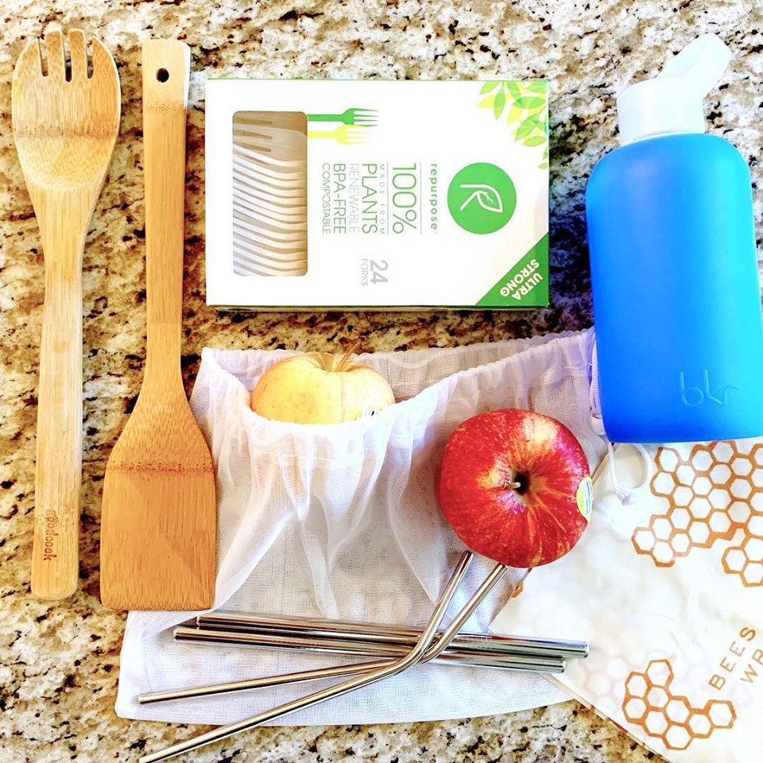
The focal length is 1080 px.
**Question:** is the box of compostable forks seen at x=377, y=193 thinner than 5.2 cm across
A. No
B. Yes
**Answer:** A

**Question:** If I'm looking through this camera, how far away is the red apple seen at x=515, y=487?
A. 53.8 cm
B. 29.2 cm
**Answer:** A

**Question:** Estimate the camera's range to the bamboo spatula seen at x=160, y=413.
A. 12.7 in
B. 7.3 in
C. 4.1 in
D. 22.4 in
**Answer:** D

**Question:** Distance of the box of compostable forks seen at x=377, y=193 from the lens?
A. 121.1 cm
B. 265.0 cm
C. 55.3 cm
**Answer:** C

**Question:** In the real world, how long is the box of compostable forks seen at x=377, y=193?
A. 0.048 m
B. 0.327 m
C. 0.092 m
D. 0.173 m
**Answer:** D

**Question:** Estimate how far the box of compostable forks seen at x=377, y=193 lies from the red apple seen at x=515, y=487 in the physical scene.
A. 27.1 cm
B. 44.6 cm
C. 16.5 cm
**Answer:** C

